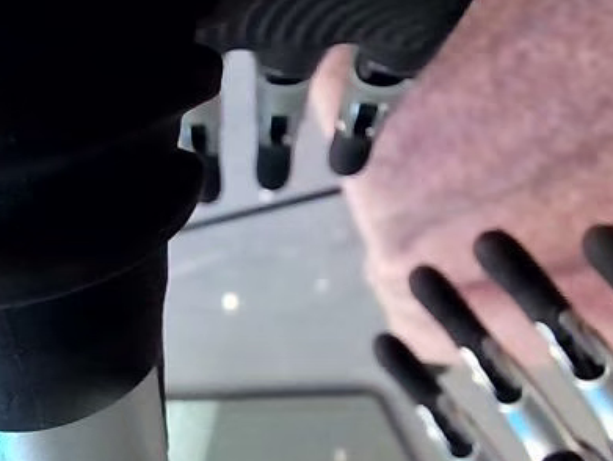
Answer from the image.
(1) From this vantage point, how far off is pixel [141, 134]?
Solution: 0.061 m
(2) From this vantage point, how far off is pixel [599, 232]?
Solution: 0.178 m
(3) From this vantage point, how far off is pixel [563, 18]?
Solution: 0.167 m
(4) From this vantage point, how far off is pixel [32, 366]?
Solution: 0.070 m
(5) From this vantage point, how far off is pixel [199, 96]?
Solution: 0.066 m
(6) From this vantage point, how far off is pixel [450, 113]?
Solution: 0.202 m
